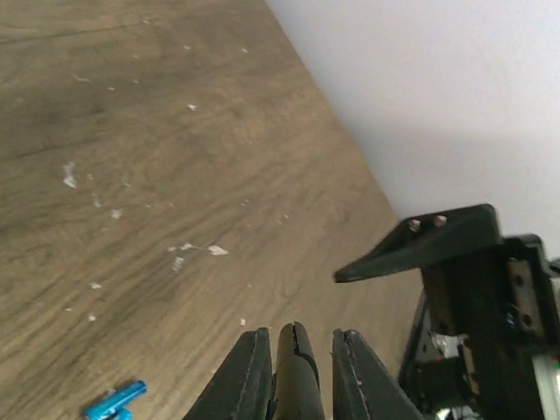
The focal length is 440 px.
Q1. What is the true 3D distance from the spot at <33, 257> to the spot at <552, 1>? A rough figure will do.
A1. 28 inches

Q2. What is the true 3D distance from the spot at <511, 149> to the spot at <508, 38>? A rough figure will do.
A2. 7 inches

Q3. What is the true 3D distance from the spot at <234, 129> to the spot at <467, 350>? A rough figure will do.
A3. 14 inches

Q4. What's the z-distance of the spot at <511, 149> from the camera? A rough figure will do.
A4. 28 inches

Q5. In this picture, how far from the camera is the spot at <33, 257>? A rough figure will do.
A5. 12 inches

